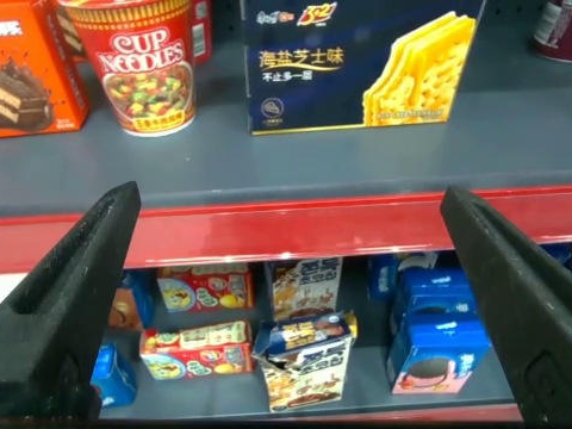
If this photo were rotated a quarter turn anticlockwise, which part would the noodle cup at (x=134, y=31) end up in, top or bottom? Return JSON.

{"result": "bottom"}

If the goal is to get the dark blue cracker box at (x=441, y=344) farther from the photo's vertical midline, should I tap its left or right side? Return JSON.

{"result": "left"}

